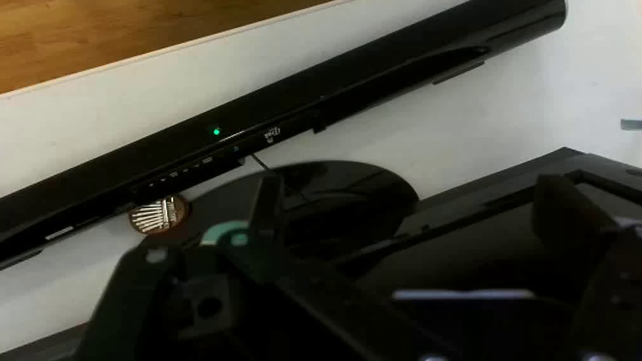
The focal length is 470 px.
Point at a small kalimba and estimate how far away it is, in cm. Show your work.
Pixel: (157, 215)
Opposite edges: (131, 226), (189, 205)
Apparent size = √((189 − 131)² + (226 − 205)²) = 62 px
Real size ≈ 7.3 cm
Depth = focal length × real size ÷ apparent size = 470 × 7.3 ÷ 62 = 55.3 cm
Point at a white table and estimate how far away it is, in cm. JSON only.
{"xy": [599, 62], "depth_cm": 60.7}
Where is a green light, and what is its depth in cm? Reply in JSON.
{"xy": [217, 132], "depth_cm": 50.8}
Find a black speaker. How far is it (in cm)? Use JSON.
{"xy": [294, 94], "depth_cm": 51.4}
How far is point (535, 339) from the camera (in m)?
0.086
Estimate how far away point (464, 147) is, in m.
0.610
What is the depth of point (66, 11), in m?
1.118
